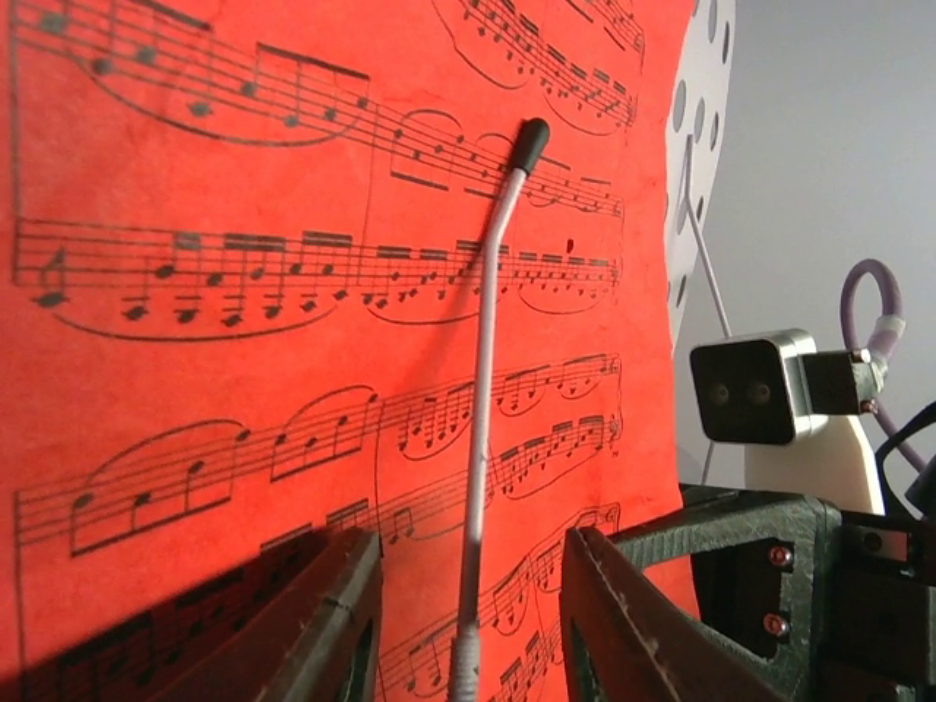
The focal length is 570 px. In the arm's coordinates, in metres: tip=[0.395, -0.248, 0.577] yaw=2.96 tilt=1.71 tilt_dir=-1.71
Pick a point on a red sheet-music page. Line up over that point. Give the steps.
Red sheet-music page: pixel (249, 189)
Going straight down, the gripper lands at: (433, 683)
Gap right in the picture ≈ -0.041 m
Gap up in the picture ≈ -0.012 m (measured in the arm's xy plane; from this camera angle, the point appears above the landing spot)
Picture right, in the arm's axes = (cos(yaw), sin(yaw)) = (cos(2.96), sin(2.96)) = (-0.984, 0.181)
Picture up, in the arm's axes = (-sin(yaw), cos(yaw)) = (-0.181, -0.984)
Move = gap right × picture right + gap up × picture up = -0.041 × (-0.984, 0.181) + (-0.012) × (-0.181, -0.984) = (0.043, 0.004) m
New position = tip + move = (0.395, -0.248) + (0.043, 0.004) = (0.438, -0.244) m
Length of the move = √(0.043² + 0.004²) = 0.043 m
Lined up before moving (within 0.02 m)? 0.043 ≥ 0.02, so no
